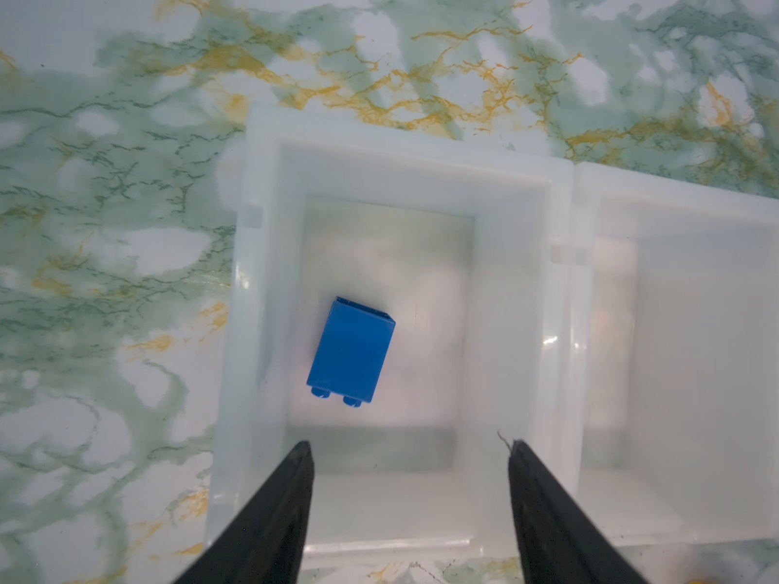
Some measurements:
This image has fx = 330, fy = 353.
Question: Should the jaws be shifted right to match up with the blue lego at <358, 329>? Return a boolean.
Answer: False

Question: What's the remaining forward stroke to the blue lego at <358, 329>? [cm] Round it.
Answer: About 7 cm.

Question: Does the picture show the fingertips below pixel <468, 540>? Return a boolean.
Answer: False.

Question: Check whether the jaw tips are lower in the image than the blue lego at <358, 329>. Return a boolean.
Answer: True.

